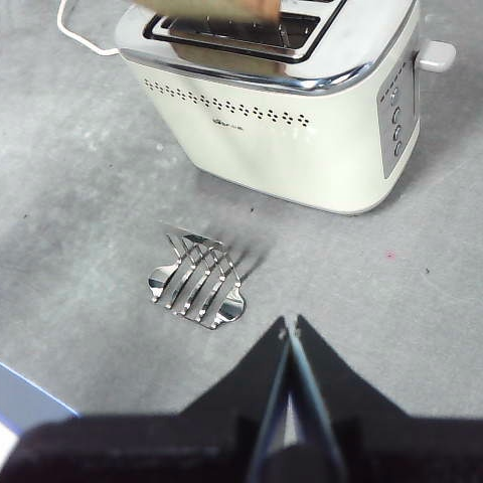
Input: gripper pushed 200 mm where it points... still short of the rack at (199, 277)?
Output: Yes.
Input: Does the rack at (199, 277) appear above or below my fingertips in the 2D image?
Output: Above.
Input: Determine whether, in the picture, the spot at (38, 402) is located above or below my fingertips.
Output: Below.
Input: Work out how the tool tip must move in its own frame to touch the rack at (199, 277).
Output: Left 93 mm, down 131 mm, forward 313 mm.
